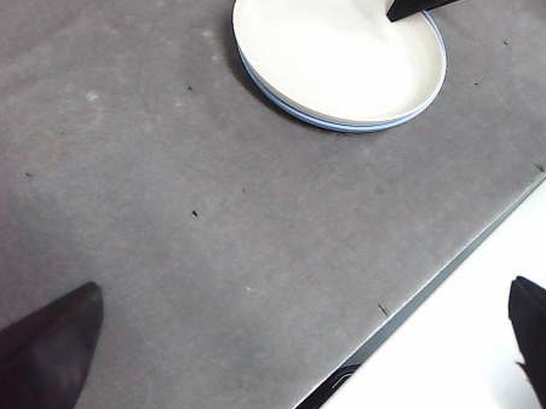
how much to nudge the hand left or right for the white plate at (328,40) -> right by 19 mm
